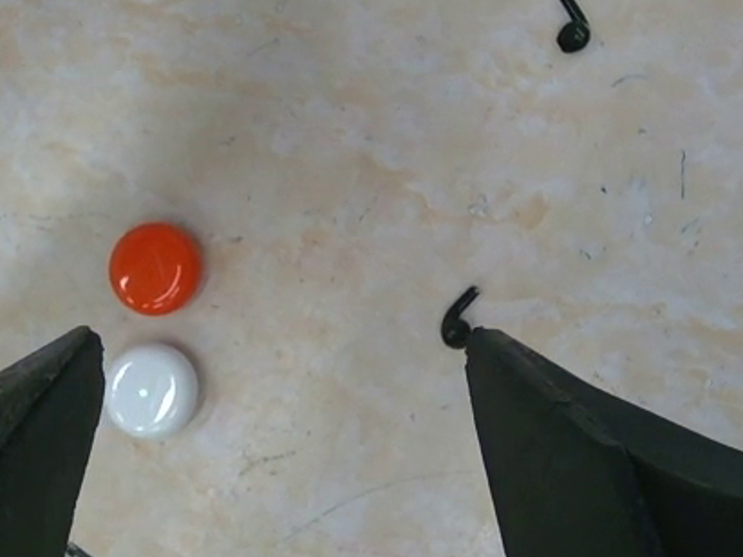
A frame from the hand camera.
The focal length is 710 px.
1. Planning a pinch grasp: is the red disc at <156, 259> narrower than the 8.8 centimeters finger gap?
Yes
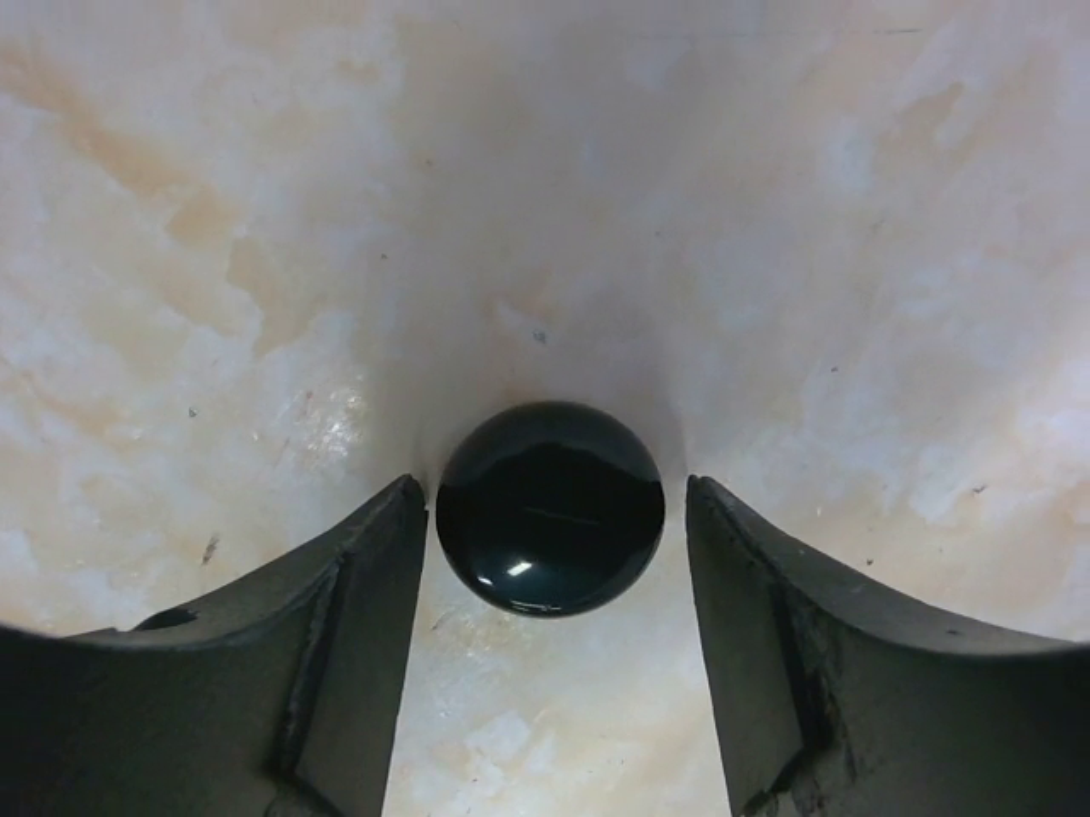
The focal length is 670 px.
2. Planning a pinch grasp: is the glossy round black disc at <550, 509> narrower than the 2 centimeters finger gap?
No
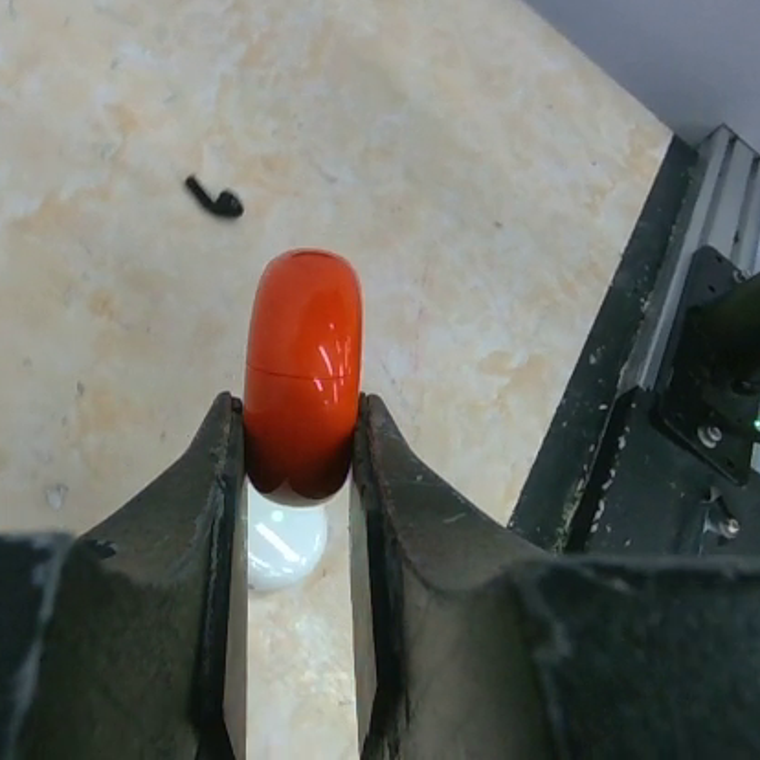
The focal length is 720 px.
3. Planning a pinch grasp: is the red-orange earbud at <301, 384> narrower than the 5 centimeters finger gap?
Yes
